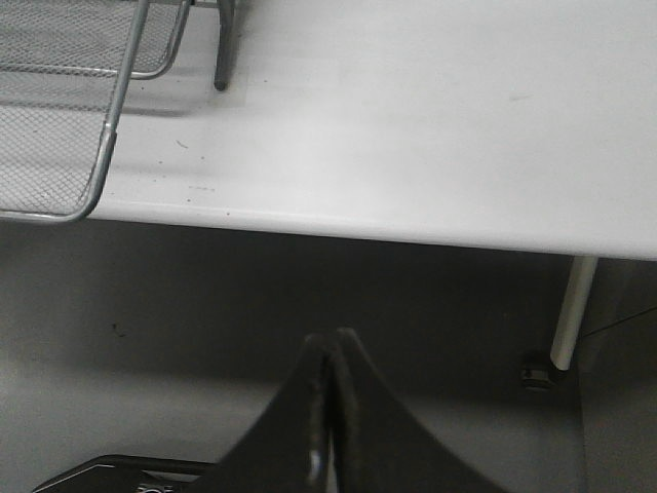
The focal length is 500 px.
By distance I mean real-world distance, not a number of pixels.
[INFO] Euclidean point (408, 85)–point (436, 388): 746 mm
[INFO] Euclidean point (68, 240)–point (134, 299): 214 mm
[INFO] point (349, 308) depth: 1070 mm
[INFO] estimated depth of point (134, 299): 1093 mm
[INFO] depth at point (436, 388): 1010 mm
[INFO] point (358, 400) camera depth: 82 mm
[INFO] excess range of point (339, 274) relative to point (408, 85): 675 mm
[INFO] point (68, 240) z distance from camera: 1142 mm
